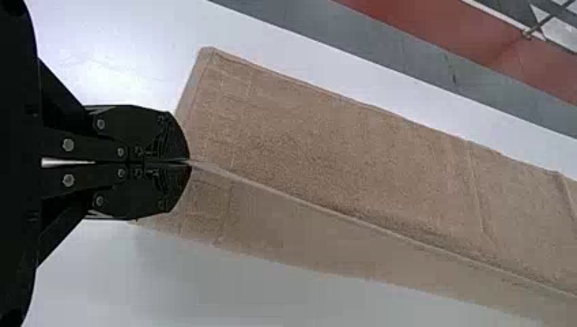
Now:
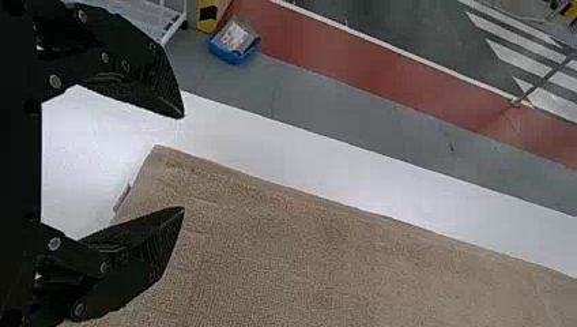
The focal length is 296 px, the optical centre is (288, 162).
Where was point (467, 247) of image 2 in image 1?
[452, 137]
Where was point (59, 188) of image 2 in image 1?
[173, 81]
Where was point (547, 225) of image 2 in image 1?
[517, 130]
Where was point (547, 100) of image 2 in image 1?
[561, 31]
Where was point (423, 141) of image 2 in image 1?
[427, 71]
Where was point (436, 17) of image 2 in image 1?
out of view
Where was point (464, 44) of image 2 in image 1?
out of view
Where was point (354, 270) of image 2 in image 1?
[372, 145]
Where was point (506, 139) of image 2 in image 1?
[510, 72]
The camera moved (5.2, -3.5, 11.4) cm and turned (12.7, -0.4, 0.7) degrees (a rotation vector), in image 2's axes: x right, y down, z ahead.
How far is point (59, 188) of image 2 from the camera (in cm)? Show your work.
Match in image 1: (173, 81)
Lens distortion: small
With the camera's turn undone = (173, 81) rotated by (-12.7, 0.4, -0.7) degrees = (179, 150)
Shift in x = 179 - 59 = 120 px
Pixels from centre = 179 - 288 = -109 px
Depth = (focal length × move right - pixels from centre × move ahead) / shift = (296 × 5.2 - (-109) × 11.4) / 120 = (1539.2 - (-1242.6)) / 120 = 2781.8 / 120 = 23.2 cm
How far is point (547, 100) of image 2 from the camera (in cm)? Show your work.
Match in image 1: (561, 31)
Lens distortion: small
With the camera's turn undone = (561, 31) rotated by (-12.7, 0.4, -0.7) degrees = (545, 100)
Shift in x = 545 - 547 = -2 px, too small to triangulate
Estimated depth ≈ 324.1 cm
